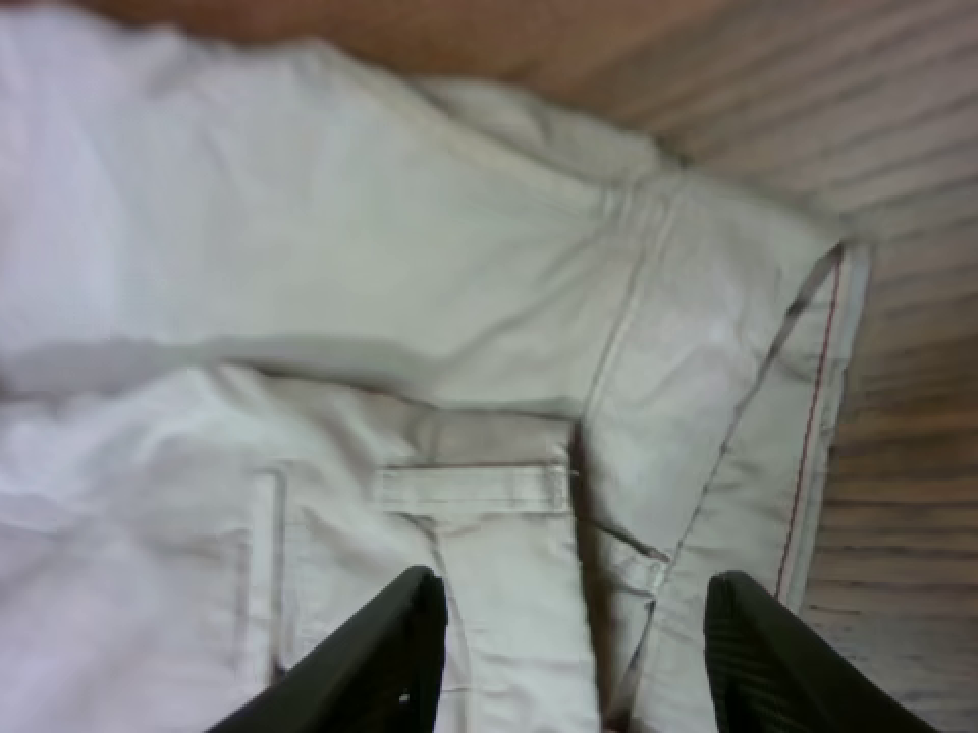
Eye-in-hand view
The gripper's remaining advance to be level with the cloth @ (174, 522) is 110 millimeters.
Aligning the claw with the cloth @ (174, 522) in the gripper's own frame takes 138 millimeters left and 72 millimeters down.
